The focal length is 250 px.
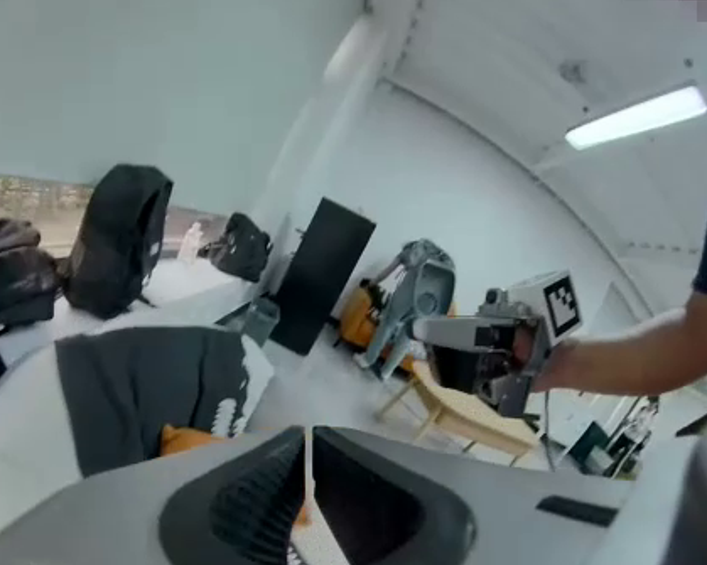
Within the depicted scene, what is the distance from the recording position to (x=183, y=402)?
43.9cm

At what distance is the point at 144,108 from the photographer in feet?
1.58

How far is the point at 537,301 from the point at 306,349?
1.61m

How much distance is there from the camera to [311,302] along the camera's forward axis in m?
1.65

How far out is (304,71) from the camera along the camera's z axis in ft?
4.16

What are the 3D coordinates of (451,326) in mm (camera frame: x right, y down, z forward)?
(90, 39, 229)

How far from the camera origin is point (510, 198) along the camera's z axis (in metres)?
2.65

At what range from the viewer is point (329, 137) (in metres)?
1.76

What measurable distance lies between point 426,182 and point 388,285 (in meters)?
1.15

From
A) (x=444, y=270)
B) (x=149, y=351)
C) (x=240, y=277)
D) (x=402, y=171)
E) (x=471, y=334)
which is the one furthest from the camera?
(x=402, y=171)

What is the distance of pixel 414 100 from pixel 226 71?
2394mm

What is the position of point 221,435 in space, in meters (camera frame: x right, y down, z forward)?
(-0.308, 0.373, 0.497)

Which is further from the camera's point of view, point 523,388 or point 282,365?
point 282,365

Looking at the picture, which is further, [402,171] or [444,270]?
[402,171]

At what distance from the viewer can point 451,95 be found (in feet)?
7.82

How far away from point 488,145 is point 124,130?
10.338 ft

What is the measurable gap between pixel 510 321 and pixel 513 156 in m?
3.12

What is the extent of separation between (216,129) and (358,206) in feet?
6.02

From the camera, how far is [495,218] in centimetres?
266.8

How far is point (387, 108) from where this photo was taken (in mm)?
2477

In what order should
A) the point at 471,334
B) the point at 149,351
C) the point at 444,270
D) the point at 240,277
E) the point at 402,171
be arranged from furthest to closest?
the point at 402,171, the point at 444,270, the point at 240,277, the point at 149,351, the point at 471,334

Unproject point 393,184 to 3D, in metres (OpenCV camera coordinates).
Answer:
(0.428, -1.000, 2.580)
